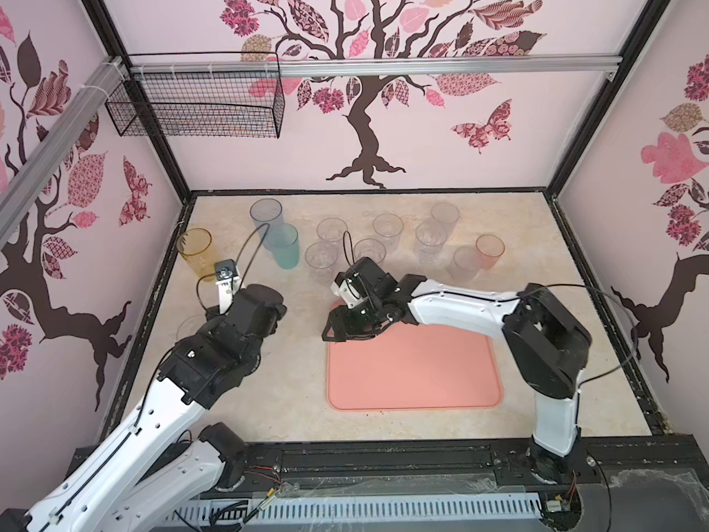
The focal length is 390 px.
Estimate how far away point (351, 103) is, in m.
1.050
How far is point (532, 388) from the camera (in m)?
0.532
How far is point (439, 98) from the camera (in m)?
1.048
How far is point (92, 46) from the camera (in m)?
0.844
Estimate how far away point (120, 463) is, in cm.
42.0
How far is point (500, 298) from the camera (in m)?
0.545
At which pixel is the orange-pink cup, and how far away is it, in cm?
(490, 248), 100.6 cm
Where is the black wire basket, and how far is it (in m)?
(250, 104), 0.815 m
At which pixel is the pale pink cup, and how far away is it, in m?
(467, 259), 0.988 m
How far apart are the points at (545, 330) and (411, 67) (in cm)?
68.2
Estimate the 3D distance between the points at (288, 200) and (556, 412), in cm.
88.6
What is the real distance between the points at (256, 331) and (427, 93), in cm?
77.4
